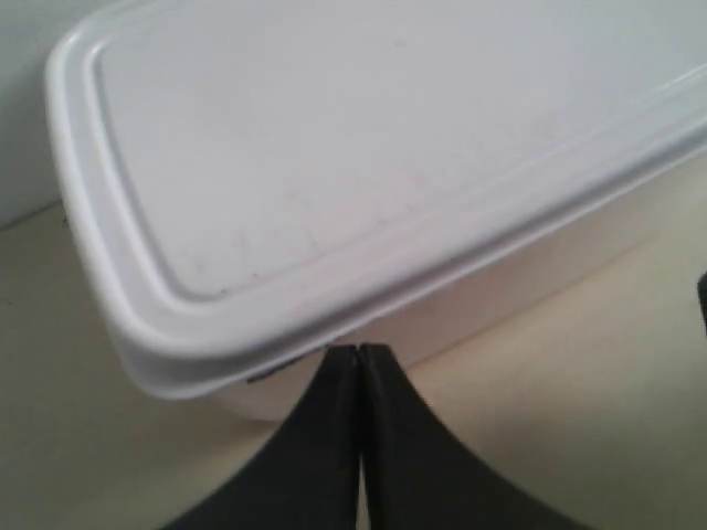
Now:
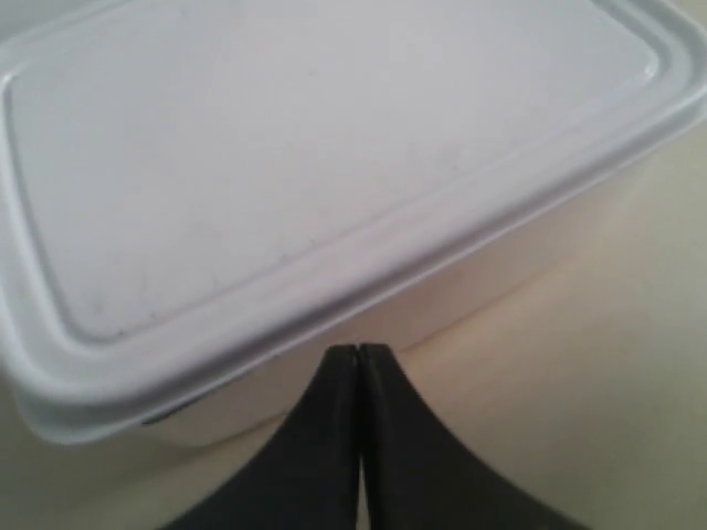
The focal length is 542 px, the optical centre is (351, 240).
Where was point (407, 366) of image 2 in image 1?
[477, 349]
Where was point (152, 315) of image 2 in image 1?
[253, 275]
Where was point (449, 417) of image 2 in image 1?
[523, 403]
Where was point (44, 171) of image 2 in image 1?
[137, 138]
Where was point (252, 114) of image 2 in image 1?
[339, 86]
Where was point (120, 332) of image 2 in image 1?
[222, 291]
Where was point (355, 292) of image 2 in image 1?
[455, 259]
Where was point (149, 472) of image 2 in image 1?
[220, 444]
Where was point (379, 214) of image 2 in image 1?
[476, 184]
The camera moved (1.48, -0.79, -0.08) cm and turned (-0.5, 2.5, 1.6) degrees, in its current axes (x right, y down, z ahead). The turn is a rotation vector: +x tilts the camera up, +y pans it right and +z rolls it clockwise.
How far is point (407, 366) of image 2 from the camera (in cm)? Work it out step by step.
Same point in image 1: (477, 349)
Lens distortion: small
Corrected for the turn = (477, 349) rotated by (0.5, -2.5, -1.6) degrees = (455, 340)
Disparity in x = 455 - 407 = 48 px
Pixels from centre = 455 - 351 = 104 px
Depth = (focal length × move right - pixels from centre × move ahead) / disparity = (542 × 1.48 - 104 × (-0.08)) / 48 = (802.16 - (-8.32)) / 48 = 810.48 / 48 = 16.9 cm
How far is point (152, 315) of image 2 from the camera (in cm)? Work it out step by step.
Same point in image 1: (253, 275)
Lens distortion: small
Corrected for the turn = (253, 275) rotated by (0.5, -2.5, -1.6) degrees = (229, 274)
Disparity in x = 229 - 152 = 77 px
Pixels from centre = 229 - 351 = -122 px
Depth = (focal length × move right - pixels from centre × move ahead) / disparity = (542 × 1.48 - (-122) × (-0.08)) / 77 = (802.16 - 9.76) / 77 = 792.4 / 77 = 10.3 cm
